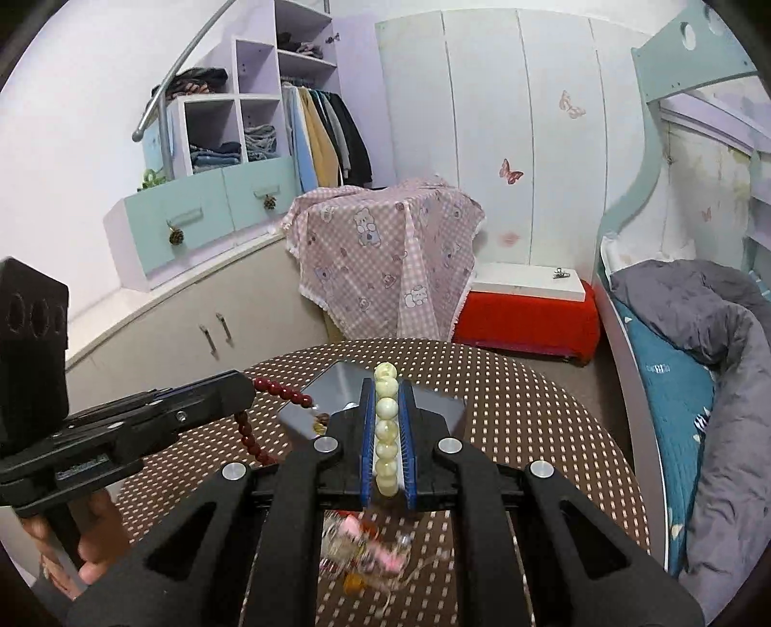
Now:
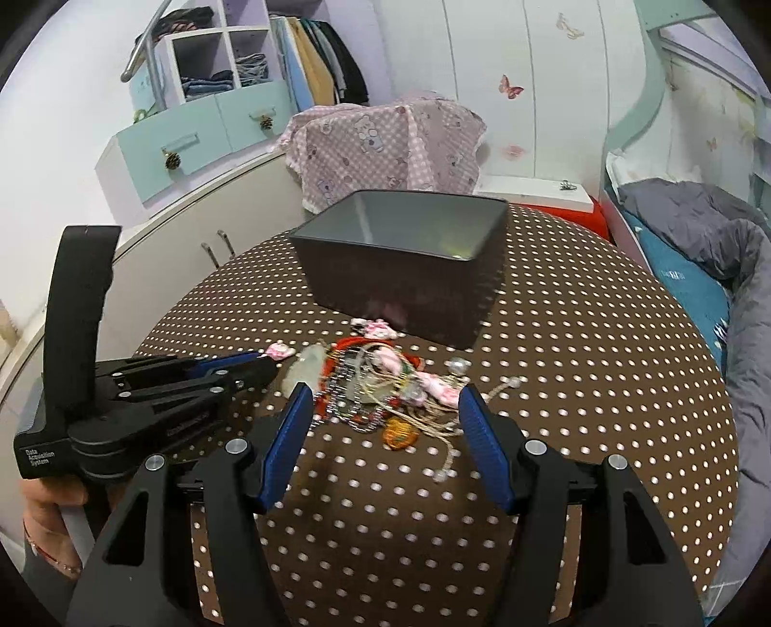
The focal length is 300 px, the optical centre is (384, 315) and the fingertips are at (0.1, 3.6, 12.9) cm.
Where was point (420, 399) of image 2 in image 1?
[370, 565]
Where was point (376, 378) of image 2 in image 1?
[340, 543]
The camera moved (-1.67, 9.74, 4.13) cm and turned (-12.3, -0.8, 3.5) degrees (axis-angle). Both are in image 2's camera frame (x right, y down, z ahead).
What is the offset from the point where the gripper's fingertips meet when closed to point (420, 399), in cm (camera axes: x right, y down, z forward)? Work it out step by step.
Match in image 1: (370, 565)
Lens distortion: too large to triangulate
Estimated depth ≈ 14.9 cm
Right of the camera ≈ 1.9 cm
Down from the camera ≈ 4.3 cm
From the fingertips = (right, down, depth) - fingertips = (1.9, 4.3, 14.9) - (0.1, 3.6, 12.9) = (1.8, 0.7, 2.0) cm
Between the fingers? no
